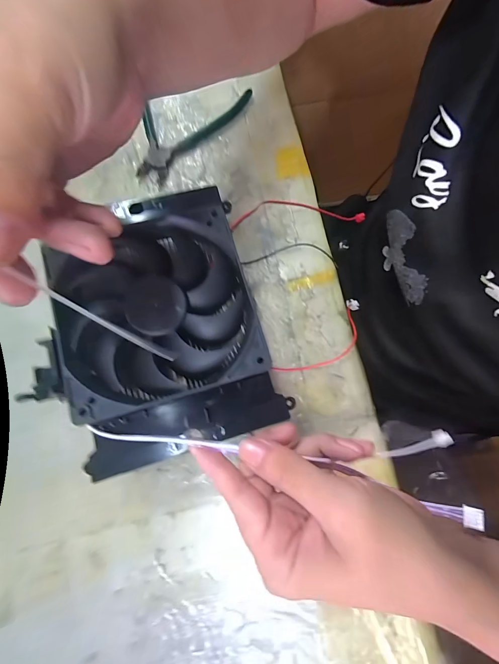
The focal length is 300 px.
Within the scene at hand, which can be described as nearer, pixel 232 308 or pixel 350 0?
pixel 232 308

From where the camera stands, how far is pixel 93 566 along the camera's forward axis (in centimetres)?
23.2

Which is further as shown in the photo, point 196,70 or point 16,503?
point 16,503

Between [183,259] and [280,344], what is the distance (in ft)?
0.382

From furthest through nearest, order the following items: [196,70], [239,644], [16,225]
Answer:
[239,644] > [196,70] > [16,225]

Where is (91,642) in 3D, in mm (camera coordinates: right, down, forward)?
(-118, 231, 221)

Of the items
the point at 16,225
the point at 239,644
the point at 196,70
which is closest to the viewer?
the point at 16,225

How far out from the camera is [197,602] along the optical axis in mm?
227

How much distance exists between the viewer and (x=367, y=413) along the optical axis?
0.258 m

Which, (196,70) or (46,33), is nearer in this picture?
(46,33)

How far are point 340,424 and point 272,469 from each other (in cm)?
11.1

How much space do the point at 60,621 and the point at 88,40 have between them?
0.350 m

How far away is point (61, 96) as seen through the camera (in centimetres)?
9.5

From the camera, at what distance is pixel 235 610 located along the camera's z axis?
0.750 ft

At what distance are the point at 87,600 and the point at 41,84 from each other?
317 millimetres

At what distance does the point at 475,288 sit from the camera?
20.3 cm

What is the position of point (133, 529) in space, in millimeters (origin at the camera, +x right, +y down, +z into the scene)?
(-93, 158, 237)

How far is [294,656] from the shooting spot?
22.1 cm

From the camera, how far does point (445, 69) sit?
0.626 ft

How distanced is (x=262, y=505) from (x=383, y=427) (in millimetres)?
157

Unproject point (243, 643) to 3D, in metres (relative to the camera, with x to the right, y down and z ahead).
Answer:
(-0.004, 0.233, 0.222)

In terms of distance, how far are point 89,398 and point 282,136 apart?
1.034 ft

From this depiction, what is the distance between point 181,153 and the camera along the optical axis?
30.7 centimetres
